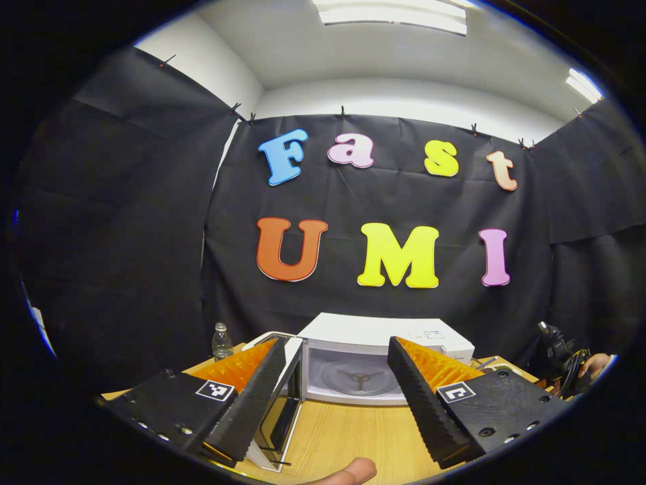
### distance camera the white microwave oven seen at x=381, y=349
37.5 cm

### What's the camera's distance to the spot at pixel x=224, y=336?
47.3 cm

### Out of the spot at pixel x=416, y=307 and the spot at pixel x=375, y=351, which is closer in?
the spot at pixel x=375, y=351

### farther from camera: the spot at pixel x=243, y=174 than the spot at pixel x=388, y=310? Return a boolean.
true

